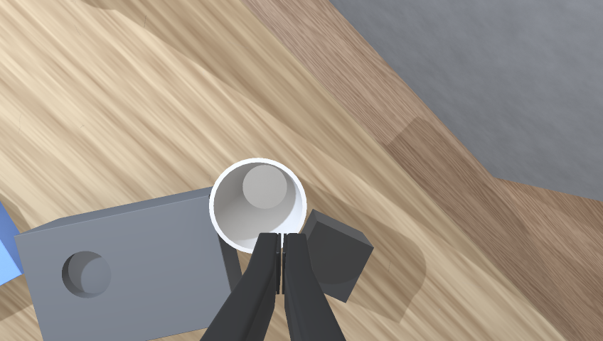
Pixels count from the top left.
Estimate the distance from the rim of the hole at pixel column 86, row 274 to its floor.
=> ~1 centimetre
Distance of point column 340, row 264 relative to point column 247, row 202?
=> ~10 centimetres
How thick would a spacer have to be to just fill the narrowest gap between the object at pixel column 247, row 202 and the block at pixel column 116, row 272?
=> ~1 centimetre
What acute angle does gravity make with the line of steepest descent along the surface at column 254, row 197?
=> ~90°
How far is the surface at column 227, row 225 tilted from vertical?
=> ~6°
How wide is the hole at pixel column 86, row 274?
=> ~4 centimetres
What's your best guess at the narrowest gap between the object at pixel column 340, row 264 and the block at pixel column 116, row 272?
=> ~5 centimetres
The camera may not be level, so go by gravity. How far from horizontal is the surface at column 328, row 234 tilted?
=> ~0°
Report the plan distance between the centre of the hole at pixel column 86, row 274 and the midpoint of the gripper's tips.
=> ~16 centimetres
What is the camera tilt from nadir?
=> ~6°
